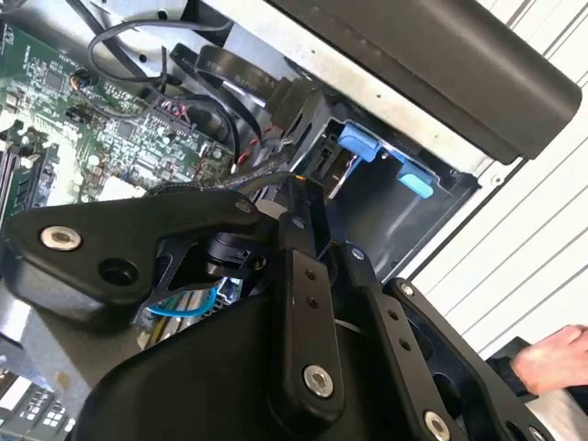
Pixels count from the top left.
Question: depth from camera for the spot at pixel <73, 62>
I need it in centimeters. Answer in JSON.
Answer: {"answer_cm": 26.7}

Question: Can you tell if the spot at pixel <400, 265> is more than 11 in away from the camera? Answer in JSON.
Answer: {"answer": false}

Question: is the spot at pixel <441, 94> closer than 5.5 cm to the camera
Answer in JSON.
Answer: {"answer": false}

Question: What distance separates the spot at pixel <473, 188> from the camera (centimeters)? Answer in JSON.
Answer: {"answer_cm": 15.3}

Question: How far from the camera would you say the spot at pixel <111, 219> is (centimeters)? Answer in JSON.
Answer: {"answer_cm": 8.1}

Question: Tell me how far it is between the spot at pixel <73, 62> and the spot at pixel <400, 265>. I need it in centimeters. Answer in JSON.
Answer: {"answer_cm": 27.2}

